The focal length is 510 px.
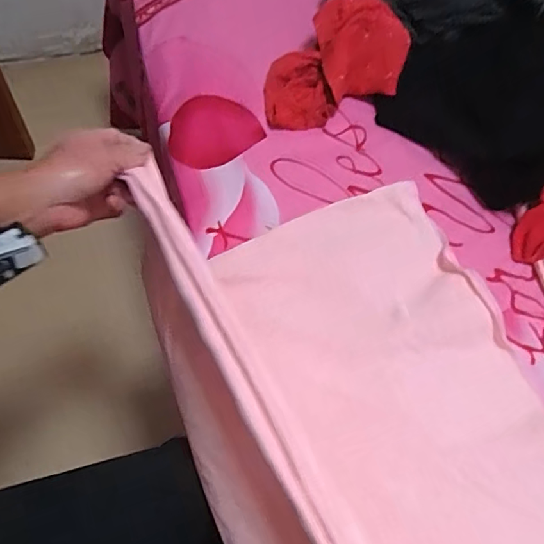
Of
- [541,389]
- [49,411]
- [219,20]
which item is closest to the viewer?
[541,389]

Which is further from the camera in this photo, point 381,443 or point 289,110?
point 289,110

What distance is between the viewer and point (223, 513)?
467mm

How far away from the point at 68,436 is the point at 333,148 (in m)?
0.821

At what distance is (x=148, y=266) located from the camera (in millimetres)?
609

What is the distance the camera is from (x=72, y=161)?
0.452m

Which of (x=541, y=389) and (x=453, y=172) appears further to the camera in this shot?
(x=453, y=172)

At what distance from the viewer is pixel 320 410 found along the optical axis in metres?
0.562

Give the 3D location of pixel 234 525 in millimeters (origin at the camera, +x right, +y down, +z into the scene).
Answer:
(-36, 240, 459)

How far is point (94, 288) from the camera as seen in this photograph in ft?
3.426

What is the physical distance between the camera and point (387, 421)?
0.551m

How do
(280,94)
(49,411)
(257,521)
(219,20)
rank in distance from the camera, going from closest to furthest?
(257,521)
(280,94)
(219,20)
(49,411)

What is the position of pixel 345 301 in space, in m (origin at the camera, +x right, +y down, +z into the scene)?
(0.088, 0.037, 0.622)

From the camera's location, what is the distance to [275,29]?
83.3cm

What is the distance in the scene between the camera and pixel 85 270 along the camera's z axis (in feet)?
3.360

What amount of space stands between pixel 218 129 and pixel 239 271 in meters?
0.231

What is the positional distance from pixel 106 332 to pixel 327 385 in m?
0.656

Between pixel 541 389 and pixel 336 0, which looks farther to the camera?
pixel 336 0

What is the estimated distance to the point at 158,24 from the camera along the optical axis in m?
0.893

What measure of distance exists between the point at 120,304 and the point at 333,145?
57.6 cm

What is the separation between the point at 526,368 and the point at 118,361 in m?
0.813

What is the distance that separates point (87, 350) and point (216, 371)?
26.06 inches

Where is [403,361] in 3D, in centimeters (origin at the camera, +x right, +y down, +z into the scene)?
(15.0, 10.4, 58.2)
